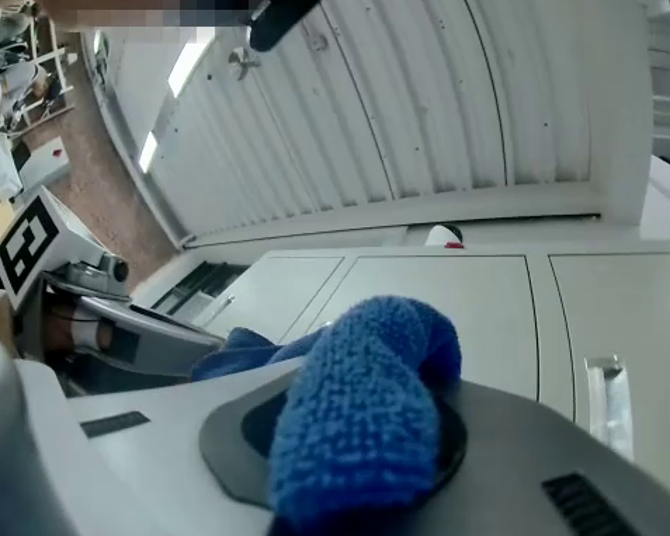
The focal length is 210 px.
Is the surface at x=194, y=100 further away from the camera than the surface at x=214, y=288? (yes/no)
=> No.
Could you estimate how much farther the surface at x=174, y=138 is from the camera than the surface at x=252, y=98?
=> Relative to the camera, the surface at x=174, y=138 is deeper than the surface at x=252, y=98 by 83cm.
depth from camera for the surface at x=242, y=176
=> In camera coordinates, the surface at x=242, y=176 has a depth of 209cm.
